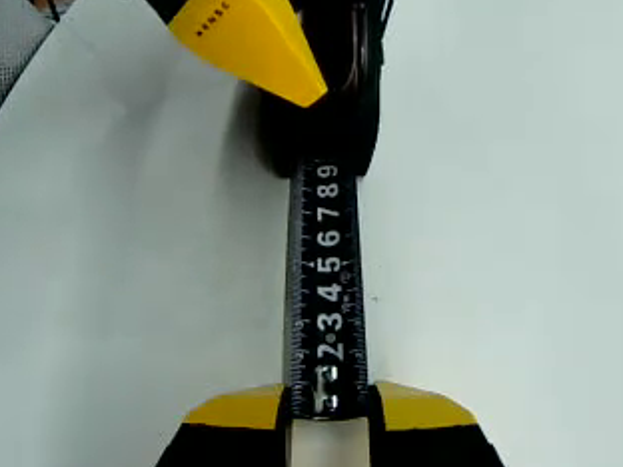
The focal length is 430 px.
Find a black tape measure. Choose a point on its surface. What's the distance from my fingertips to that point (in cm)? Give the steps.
Where the fingertips would meet: pixel (329, 379), depth ≈ 12.5 cm
Black tape measure: pixel (326, 276), depth ≈ 12.9 cm
Forward = object depth - fingertip depth = 12.9 - 12.5 = 0.4 cm
Right of the fingertips ≈ -0.1 cm
Down from the fingertips ≈ -3.4 cm
Straight-line distance = sqrt(forward^2 + right^2 + down^2) = sqrt(0.4^2 + (-0.1)^2 + (-3.4)^2) = 3.4 cm
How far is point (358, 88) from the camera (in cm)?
14.0
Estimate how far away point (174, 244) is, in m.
0.16
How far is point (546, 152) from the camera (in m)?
0.17
